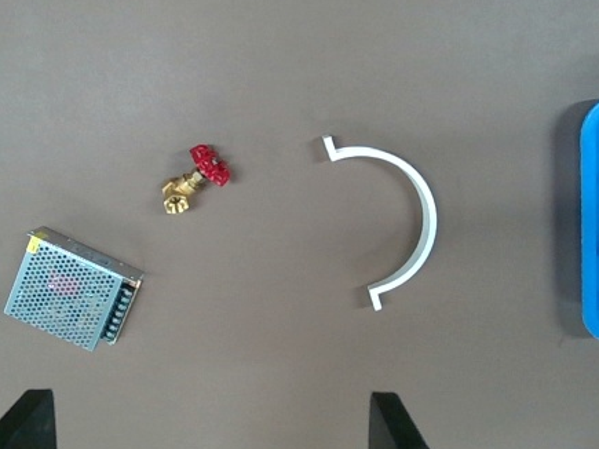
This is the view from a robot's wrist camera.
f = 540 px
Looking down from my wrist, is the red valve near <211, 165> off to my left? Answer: yep
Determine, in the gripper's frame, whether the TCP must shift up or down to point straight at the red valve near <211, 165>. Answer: up
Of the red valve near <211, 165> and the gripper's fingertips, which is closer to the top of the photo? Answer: the red valve near <211, 165>
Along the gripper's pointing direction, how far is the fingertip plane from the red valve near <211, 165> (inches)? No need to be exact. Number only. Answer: 15
